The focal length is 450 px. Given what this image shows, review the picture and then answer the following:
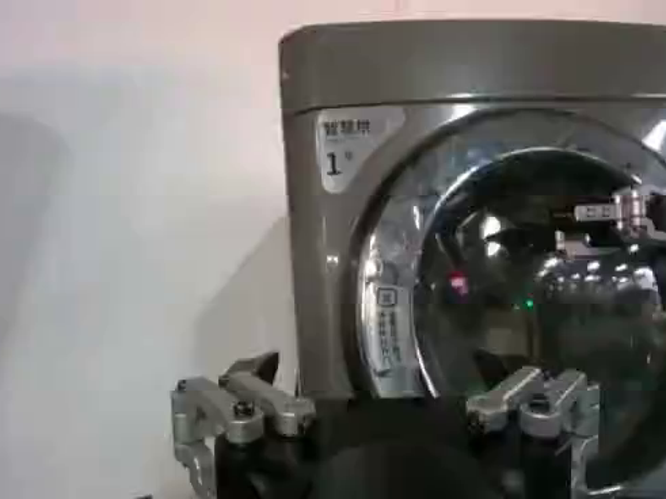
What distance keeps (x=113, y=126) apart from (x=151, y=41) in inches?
12.52

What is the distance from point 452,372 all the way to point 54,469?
116.4 centimetres

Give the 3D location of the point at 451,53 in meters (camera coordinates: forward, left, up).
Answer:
(0.647, -0.173, 0.287)

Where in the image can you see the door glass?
(563, 339)

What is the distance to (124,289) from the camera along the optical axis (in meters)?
1.36

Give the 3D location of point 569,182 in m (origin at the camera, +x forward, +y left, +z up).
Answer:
(0.648, -0.353, 0.100)

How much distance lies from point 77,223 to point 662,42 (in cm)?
150.5

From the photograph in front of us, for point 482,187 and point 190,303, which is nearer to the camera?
point 482,187

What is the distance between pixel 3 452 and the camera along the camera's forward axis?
1.23m

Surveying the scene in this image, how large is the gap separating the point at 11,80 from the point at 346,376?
156.4 centimetres

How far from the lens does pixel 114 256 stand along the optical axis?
54.41 inches

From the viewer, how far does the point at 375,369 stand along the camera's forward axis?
56.8 centimetres

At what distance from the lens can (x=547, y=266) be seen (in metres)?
0.65

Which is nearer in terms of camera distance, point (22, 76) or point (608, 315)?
point (608, 315)

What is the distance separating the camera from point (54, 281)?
135.7 centimetres

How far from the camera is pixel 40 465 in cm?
122.2

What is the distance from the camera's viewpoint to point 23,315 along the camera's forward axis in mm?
1328
